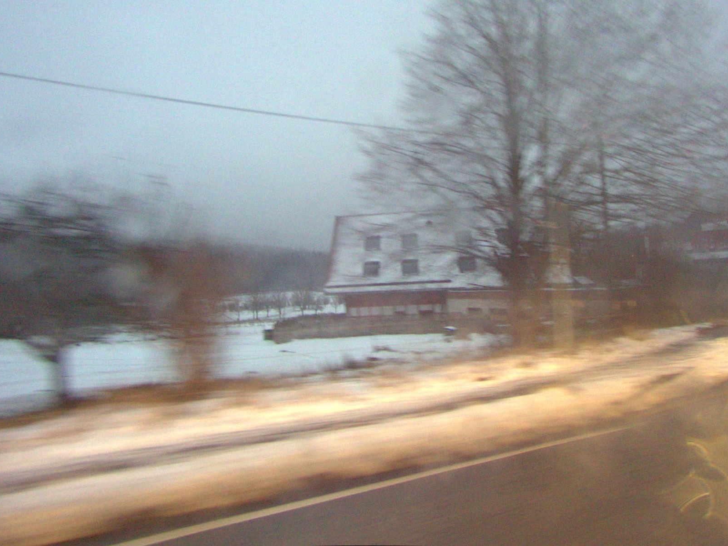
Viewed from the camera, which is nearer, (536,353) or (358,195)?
(536,353)

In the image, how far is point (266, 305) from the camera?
7.05 m

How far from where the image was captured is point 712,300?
2146 cm

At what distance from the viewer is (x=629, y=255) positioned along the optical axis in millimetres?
13978

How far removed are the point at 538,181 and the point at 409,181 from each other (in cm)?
386

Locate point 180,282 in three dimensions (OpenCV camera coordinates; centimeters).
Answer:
(-269, 14, 660)

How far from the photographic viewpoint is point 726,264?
21.0 metres

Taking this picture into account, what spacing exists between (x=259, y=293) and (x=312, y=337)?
1094 inches

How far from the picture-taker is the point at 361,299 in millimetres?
39528

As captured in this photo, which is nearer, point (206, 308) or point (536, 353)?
point (206, 308)

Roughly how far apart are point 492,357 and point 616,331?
6.18m

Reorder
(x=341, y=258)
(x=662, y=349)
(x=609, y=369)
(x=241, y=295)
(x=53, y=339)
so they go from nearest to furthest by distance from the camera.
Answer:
1. (x=241, y=295)
2. (x=609, y=369)
3. (x=662, y=349)
4. (x=53, y=339)
5. (x=341, y=258)

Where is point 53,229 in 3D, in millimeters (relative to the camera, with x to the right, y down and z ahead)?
(-8337, -1121, 12163)

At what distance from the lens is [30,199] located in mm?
10237

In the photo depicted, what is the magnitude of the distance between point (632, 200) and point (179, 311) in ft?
35.2

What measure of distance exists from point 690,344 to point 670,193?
3870mm

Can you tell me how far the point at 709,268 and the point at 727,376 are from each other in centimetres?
1676

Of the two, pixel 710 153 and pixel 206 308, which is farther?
pixel 710 153

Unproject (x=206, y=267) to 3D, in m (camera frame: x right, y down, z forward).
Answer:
(-2.28, -0.08, 6.51)

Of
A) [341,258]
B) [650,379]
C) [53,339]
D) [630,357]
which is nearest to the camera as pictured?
[650,379]

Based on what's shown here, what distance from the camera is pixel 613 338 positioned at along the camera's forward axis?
11318 millimetres

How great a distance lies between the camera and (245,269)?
22.6ft

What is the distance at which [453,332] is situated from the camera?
82.3ft
